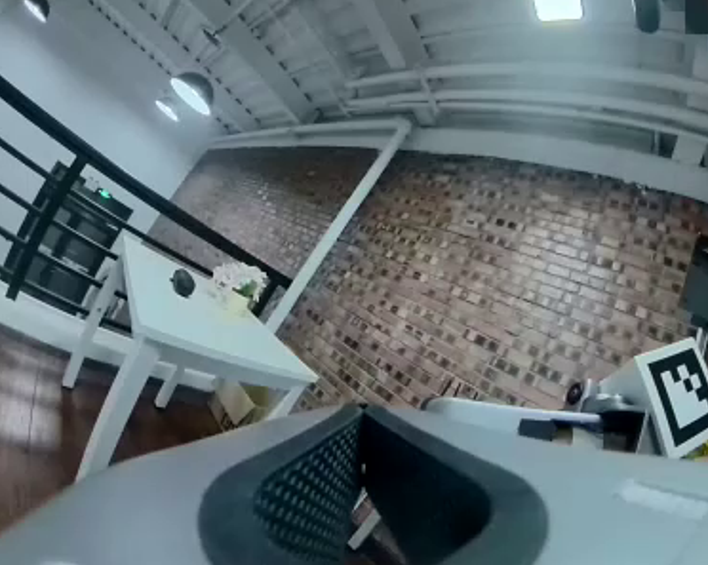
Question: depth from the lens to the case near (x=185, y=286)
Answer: 0.84 meters

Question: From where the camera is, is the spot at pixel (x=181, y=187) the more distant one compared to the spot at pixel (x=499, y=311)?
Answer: Yes

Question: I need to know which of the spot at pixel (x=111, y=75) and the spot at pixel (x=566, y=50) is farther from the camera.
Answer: The spot at pixel (x=111, y=75)

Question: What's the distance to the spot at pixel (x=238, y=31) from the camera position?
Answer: 2.30 meters

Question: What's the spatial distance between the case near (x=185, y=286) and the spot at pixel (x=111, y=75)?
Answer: 6.16 meters

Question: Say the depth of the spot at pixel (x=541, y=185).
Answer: 1.45 meters

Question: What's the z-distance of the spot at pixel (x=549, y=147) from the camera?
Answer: 1.52 meters

